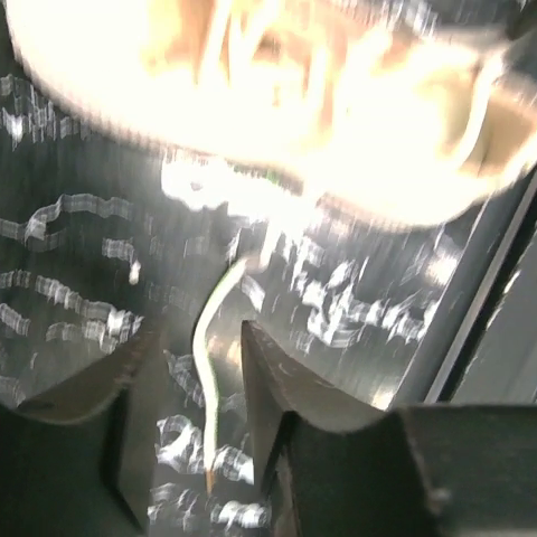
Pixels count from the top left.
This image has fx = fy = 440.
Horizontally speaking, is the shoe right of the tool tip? Yes
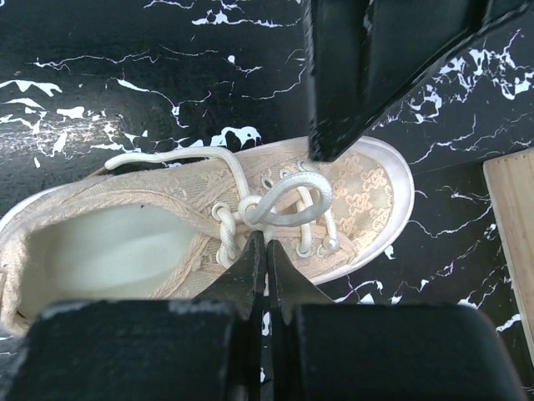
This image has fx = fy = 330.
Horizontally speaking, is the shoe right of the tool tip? No
